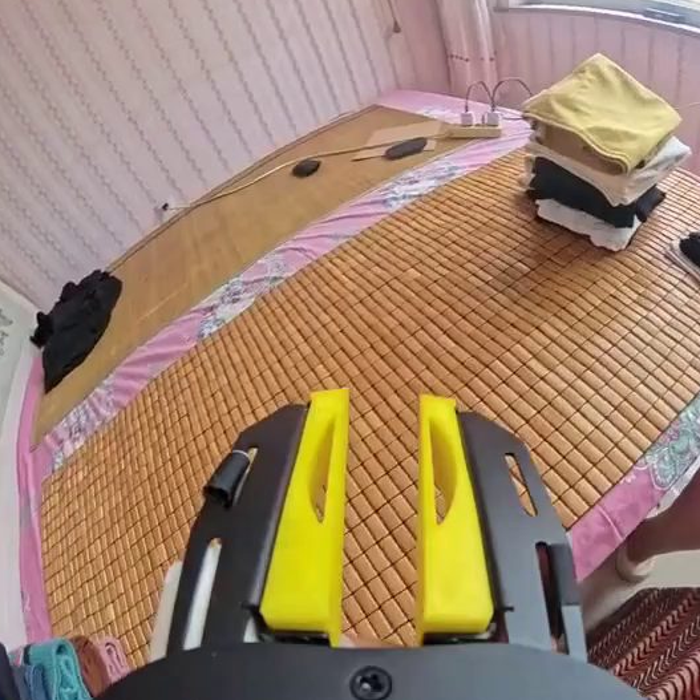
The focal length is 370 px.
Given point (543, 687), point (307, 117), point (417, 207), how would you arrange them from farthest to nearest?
point (307, 117) → point (417, 207) → point (543, 687)

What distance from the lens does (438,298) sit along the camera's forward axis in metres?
0.866

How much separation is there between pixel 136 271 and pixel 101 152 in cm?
73.1

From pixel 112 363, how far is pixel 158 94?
56.39 inches

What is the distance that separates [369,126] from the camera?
178.3 centimetres

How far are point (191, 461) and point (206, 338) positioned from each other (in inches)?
16.05

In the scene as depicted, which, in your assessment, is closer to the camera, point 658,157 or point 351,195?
point 658,157

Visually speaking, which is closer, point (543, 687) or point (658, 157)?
point (543, 687)

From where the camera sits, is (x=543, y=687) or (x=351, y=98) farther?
(x=351, y=98)

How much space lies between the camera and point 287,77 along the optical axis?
183.7 centimetres

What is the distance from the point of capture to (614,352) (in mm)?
618

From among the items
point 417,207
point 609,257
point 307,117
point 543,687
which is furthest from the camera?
point 307,117

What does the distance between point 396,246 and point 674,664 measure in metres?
1.142

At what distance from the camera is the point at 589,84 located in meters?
0.642

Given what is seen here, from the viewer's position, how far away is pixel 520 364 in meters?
0.680

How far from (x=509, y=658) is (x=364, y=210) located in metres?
1.304

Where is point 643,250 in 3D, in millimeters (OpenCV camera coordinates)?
(721, -272, 741)

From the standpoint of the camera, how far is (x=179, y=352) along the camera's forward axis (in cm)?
110.8

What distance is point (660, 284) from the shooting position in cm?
66.8

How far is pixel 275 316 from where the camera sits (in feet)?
3.405

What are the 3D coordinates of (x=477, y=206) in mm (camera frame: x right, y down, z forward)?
(373, -439, 1048)

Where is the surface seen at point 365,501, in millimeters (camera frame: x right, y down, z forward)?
(25, 263, 620)

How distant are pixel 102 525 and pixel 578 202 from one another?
1468 millimetres
